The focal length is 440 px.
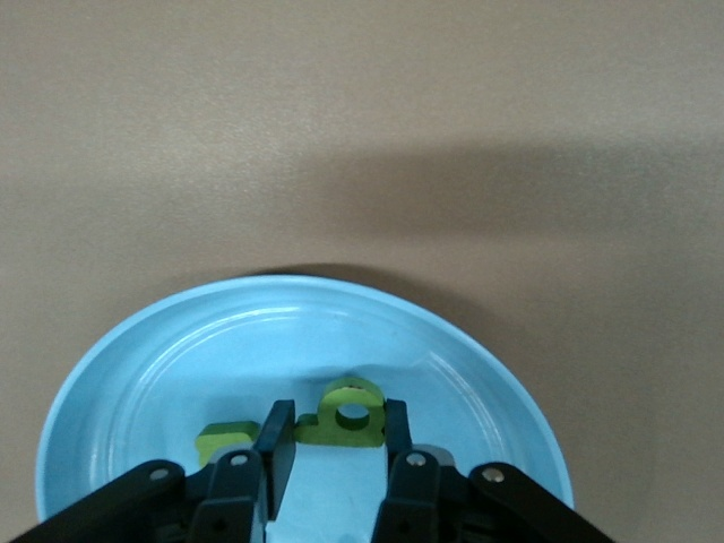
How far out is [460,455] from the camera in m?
0.172

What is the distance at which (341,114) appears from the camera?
0.151 m

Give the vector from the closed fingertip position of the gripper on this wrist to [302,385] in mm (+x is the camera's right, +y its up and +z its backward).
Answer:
(-14, 20, -6)

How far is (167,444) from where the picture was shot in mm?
180

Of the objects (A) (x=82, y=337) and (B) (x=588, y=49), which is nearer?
(B) (x=588, y=49)

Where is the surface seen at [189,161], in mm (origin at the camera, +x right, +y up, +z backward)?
(-64, 42, -158)

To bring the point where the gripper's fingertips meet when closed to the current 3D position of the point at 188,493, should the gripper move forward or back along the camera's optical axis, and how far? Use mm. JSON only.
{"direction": "back", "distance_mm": 54}

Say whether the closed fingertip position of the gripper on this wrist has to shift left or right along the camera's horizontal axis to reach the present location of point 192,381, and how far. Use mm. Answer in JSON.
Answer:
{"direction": "left", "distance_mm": 58}

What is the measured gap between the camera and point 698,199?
0.150 m

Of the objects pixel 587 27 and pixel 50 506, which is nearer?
pixel 587 27

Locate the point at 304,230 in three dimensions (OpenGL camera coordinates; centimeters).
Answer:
(-2.2, 1.7, -16.1)

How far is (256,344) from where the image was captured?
0.166 m

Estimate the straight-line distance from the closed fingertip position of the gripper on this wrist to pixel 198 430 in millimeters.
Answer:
59

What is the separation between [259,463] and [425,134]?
0.116 m

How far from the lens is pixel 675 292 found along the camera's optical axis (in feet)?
0.518

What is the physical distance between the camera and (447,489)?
0.367ft

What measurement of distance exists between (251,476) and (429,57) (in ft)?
0.452

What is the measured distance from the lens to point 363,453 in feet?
0.575

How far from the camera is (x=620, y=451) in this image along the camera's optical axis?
174 mm

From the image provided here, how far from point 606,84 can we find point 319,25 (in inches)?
3.83

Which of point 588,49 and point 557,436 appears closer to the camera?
point 588,49

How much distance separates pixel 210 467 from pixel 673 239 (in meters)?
0.169

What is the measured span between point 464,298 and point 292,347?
2.64 inches

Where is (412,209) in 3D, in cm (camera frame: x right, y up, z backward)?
(1.7, 2.4, -15.7)

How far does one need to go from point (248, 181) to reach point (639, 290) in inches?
5.81
